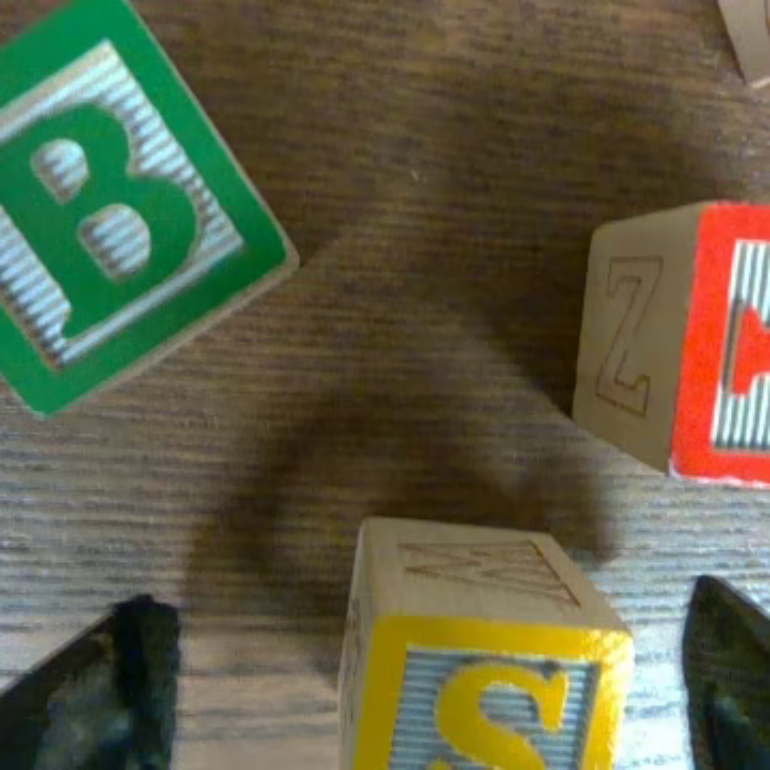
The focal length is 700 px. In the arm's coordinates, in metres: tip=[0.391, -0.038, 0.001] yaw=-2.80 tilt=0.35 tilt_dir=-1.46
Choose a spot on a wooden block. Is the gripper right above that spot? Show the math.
Wooden block: at (488, 642)
Where the gripper would land: (401, 631)
Gap right in the image: about 0.008 m
Gap up in the image: about 0.009 m
Image right, in the arm's axes = (cos(yaw), sin(yaw)) = (cos(-2.80), sin(-2.80)) = (-0.942, -0.335)
Image up, in the arm's axes = (-sin(yaw), cos(yaw)) = (0.335, -0.942)
Move = gap right * image right + gap up * image up = 0.008 * (-0.942, -0.335) + 0.009 * (0.335, -0.942) = (-0.005, -0.011) m
Goal = tip + move = (0.391, -0.038) + (-0.005, -0.011) = (0.386, -0.049) m
Length of the move = sqrt((-0.005)^2 + (-0.011)^2) = 0.012 m
Lined up (within 0.02 m)? 0.012 < 0.02, so yes
